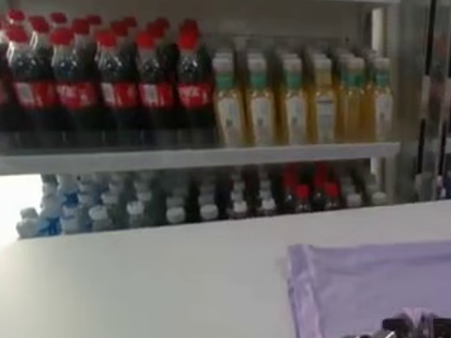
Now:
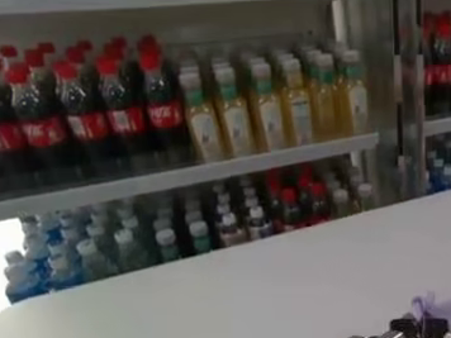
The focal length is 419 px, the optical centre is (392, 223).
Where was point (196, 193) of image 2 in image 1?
[214, 177]
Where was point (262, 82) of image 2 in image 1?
[292, 77]
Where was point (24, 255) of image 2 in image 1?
[39, 213]
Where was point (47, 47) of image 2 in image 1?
[95, 19]
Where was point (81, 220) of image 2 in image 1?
[99, 188]
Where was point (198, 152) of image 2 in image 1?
[220, 135]
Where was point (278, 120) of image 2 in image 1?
[302, 116]
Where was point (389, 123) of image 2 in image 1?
[412, 136]
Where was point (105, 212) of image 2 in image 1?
[123, 182]
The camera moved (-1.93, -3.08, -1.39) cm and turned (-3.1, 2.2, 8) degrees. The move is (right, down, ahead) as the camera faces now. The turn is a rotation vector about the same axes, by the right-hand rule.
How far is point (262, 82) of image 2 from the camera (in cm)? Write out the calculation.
Same point in image 1: (292, 77)
Lens distortion: small
Without the rotation = (292, 77) rotated by (3.1, -2.2, -8) degrees = (251, 66)
Disparity in y = 66 - 82 = -16 px
Pixels from centre = 66 - 223 = -157 px
Depth = (focal length · move down - pixels from centre · move ahead) / disparity = (419 · (-3.08) - (-157) · (-1.39)) / (-16) = (-1290.52 - 218.23) / (-16) = -1508.75 / (-16) = 94.3 cm
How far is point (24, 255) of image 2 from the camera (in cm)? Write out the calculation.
Same point in image 1: (39, 213)
Lens distortion: too large to triangulate
Depth ≈ 93.3 cm
